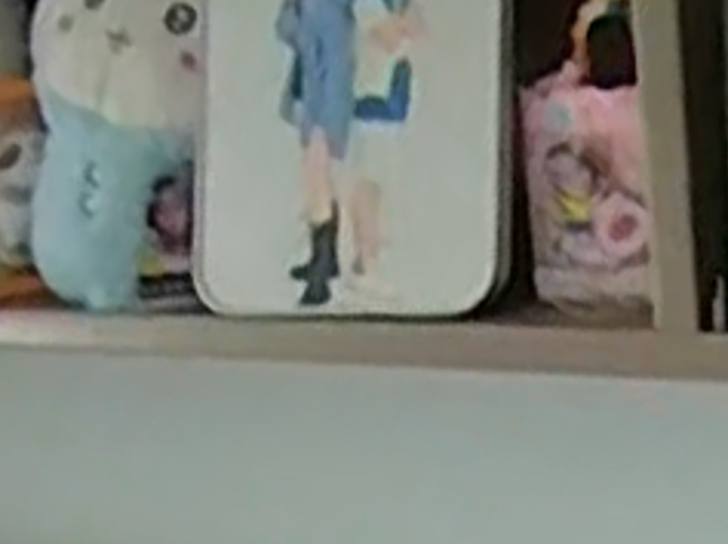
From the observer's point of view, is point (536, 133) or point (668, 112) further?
point (536, 133)

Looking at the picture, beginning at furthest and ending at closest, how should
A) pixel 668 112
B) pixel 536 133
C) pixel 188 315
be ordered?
1. pixel 188 315
2. pixel 536 133
3. pixel 668 112

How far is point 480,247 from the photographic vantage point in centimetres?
79.6

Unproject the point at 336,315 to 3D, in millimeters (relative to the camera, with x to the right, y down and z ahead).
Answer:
(-12, 19, 826)

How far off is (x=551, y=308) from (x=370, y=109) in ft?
0.39

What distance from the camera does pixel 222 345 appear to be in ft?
2.88

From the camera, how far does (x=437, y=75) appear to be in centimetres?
80.3

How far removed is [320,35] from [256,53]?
30mm

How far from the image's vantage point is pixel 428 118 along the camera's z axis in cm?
80.8

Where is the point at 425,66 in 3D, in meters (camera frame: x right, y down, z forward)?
(0.027, -0.089, 0.805)

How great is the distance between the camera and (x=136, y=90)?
0.87m

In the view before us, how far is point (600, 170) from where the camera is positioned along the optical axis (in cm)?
77.6

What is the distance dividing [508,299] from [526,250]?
24 mm

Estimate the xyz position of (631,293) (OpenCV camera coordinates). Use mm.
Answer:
(114, 9, 787)

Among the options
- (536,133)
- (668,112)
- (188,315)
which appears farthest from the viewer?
(188,315)

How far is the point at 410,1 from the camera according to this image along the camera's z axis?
2.645ft

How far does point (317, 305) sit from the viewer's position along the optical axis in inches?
32.24

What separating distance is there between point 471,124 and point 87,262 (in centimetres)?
20.6

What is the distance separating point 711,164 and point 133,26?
299mm

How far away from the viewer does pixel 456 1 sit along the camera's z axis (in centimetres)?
79.7

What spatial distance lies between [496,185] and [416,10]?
8.3 centimetres

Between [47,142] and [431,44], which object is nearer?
[431,44]
